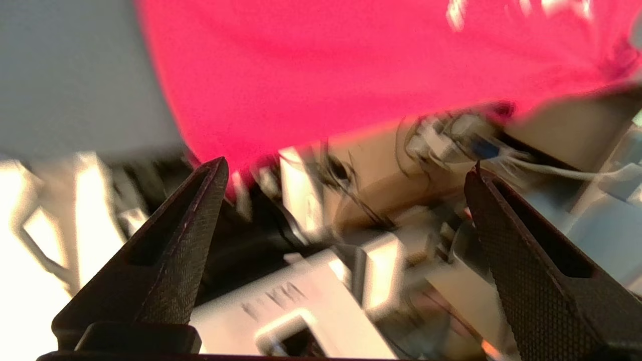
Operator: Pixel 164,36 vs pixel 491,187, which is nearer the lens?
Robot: pixel 491,187
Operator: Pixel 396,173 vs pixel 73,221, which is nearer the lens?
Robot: pixel 73,221
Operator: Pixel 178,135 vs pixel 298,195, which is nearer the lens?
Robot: pixel 178,135
